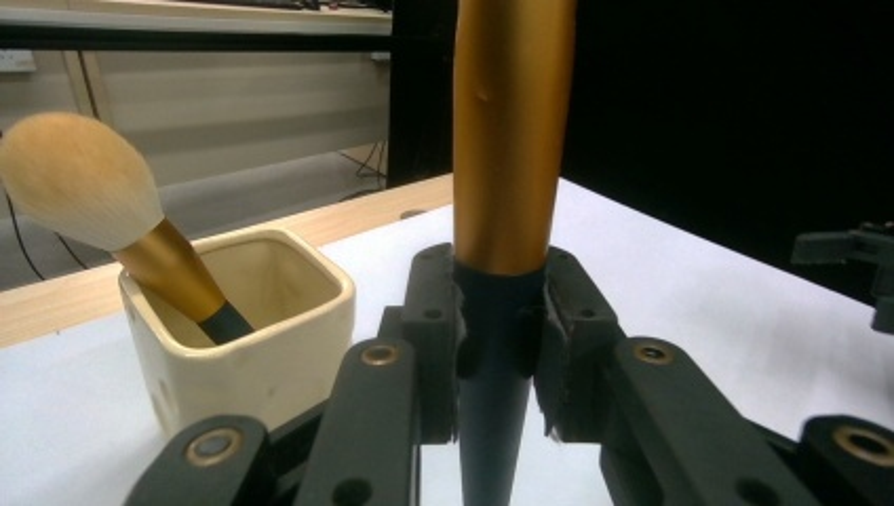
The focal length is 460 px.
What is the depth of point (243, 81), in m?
1.400
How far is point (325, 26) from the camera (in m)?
1.245
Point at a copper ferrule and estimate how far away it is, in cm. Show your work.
Pixel: (159, 260)
Opposite edges: (141, 236), (205, 317)
Apparent span = sqrt((205 - 141)^2 + (317 - 236)^2) = 103 px
Physical span: about 4.3 cm
Distance = focal length * physical span / apparent span = 460 * 4.3 / 103 = 19.2 cm
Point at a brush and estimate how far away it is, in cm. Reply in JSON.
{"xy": [76, 173], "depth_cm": 16.0}
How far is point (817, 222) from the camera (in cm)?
82.1
